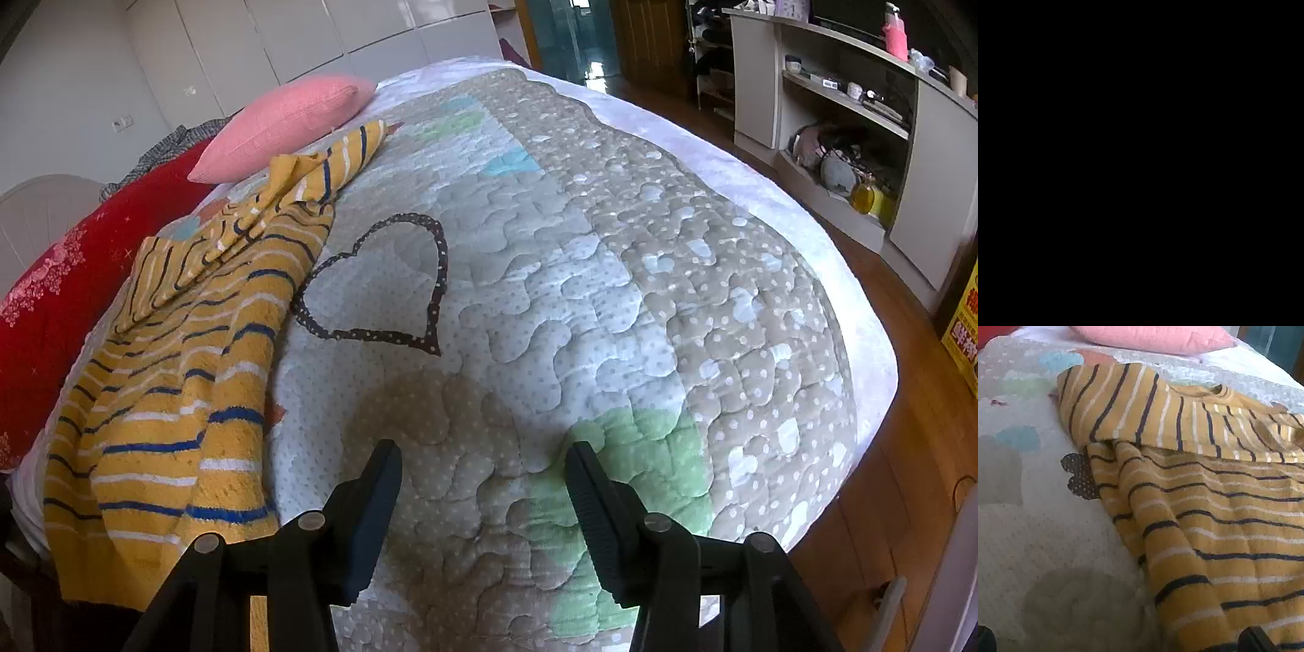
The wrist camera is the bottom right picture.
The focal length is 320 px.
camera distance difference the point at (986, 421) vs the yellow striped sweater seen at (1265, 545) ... 10.0cm
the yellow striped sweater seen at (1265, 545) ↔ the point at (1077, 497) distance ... 15.3cm
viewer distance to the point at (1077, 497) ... 24.7cm
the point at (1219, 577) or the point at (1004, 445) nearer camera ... the point at (1219, 577)
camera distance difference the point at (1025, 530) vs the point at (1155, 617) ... 3.1cm
